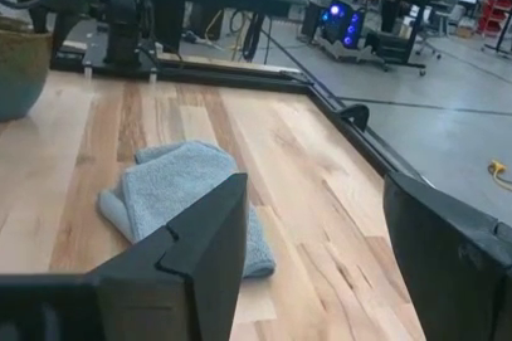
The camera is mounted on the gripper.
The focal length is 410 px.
<question>Tell me how much farther the gripper must advance to line up with the nubby grey cloth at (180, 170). Measure in mm. No need to be exact.</question>
<answer>294</answer>
<question>How far across, left or right, is the nubby grey cloth from the jaws? Measure in mm. No need to be exact. Positive means right.</question>
<answer>-115</answer>
